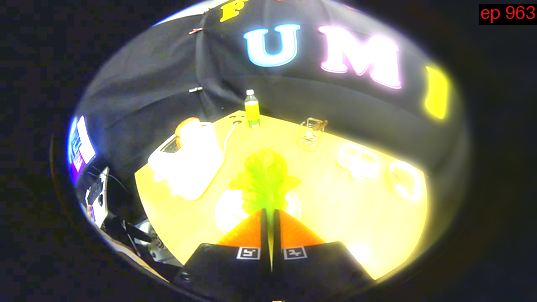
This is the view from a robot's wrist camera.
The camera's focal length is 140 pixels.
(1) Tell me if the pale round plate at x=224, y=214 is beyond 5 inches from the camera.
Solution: yes
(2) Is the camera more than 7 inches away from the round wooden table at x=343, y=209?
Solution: yes
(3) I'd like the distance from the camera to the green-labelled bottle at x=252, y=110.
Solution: 22.0 inches
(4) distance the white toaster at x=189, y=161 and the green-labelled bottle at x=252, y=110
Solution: 15.1 inches
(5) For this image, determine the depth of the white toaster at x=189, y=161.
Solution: 11.1 inches
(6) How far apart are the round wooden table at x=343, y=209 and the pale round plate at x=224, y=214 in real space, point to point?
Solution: 11.6 inches
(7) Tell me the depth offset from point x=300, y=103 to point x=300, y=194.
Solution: -10.4 inches
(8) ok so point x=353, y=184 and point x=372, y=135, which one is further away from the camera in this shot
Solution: point x=372, y=135
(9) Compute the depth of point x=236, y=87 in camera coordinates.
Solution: 29.3 inches
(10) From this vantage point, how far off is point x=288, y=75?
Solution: 21.2 inches
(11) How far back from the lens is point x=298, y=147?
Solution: 20.2 inches
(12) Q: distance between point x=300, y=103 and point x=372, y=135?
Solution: 15.0 inches
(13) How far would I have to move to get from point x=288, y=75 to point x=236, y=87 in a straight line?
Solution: 14.5 inches
